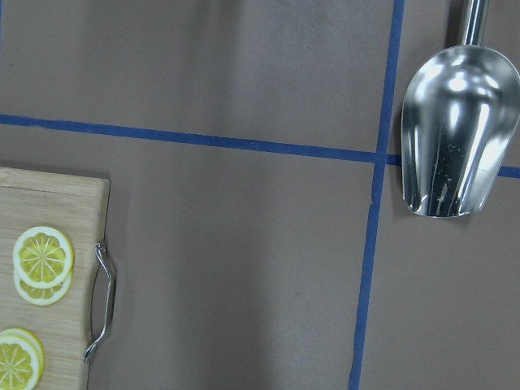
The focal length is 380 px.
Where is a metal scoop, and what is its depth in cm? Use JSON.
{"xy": [455, 129], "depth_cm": 31.8}
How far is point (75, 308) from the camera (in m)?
0.36
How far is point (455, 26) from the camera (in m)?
0.35
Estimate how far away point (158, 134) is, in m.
0.37
